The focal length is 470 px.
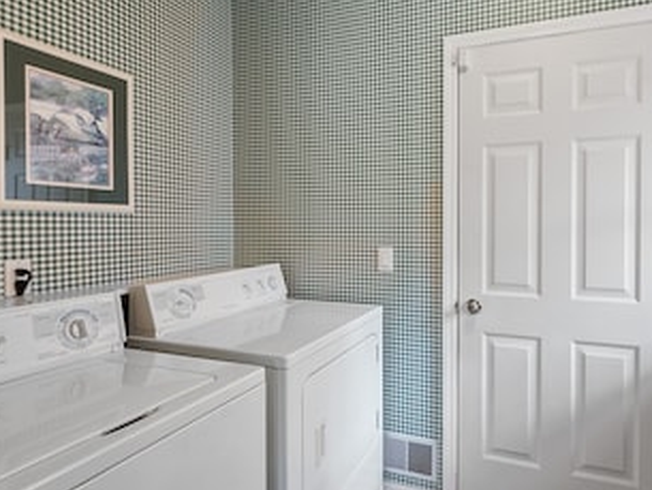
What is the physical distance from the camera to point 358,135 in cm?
216

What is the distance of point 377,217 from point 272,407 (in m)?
1.03

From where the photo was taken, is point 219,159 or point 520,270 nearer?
point 520,270

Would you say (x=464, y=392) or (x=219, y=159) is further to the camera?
(x=219, y=159)

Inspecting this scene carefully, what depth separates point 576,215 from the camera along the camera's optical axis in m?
1.71

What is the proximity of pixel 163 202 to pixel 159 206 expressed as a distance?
0.09ft

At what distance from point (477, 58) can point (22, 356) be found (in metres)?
1.84

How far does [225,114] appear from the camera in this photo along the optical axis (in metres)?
2.48

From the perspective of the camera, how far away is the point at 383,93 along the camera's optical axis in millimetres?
2102

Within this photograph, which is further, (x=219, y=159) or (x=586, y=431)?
(x=219, y=159)

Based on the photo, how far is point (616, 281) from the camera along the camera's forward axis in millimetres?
1650

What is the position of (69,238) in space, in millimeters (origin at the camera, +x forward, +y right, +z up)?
(1822, -864, 29)

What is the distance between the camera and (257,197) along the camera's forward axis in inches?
97.6

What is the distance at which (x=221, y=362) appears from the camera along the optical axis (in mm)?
1380

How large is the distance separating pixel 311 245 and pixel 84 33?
1.21 metres

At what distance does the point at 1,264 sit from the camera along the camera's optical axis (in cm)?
165

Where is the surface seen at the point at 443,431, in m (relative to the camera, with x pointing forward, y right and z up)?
(2.02, 0.54, -0.81)

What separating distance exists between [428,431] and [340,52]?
178cm

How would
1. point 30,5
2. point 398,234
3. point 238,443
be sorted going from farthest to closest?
point 398,234 > point 30,5 > point 238,443

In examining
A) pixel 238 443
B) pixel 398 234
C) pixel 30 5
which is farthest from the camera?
pixel 398 234

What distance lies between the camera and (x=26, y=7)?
1679mm

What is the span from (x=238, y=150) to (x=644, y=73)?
1885 millimetres

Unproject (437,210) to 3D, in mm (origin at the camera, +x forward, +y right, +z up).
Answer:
(2006, 515, 154)
